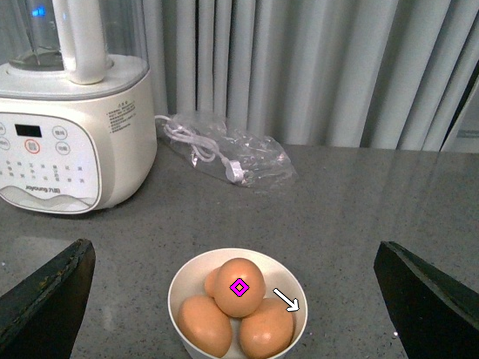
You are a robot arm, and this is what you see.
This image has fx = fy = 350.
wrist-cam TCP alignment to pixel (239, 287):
2.2 cm right and 14.6 cm down
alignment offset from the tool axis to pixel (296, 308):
7.5 cm right and 18.3 cm down
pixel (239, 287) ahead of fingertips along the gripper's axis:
11.7 cm
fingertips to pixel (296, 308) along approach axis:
12.6 cm
